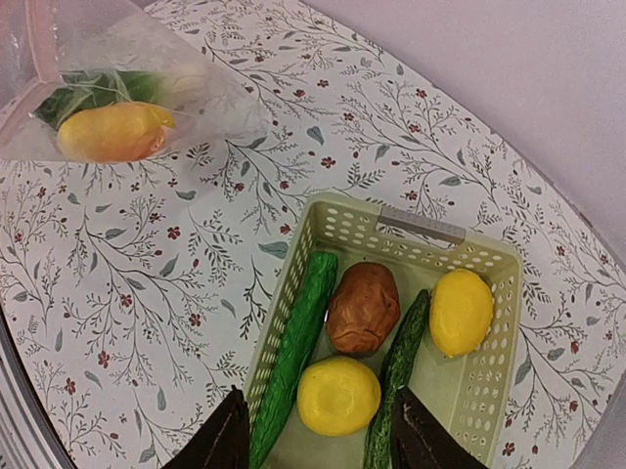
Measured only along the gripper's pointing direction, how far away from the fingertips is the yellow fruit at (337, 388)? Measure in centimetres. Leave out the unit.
10.9
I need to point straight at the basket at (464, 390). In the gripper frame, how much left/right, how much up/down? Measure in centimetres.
14.8 right, 17.6 down
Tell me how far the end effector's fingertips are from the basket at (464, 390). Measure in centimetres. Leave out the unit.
26.2
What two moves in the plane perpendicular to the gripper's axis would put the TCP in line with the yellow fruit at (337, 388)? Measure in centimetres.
1.8 right, 13.3 down
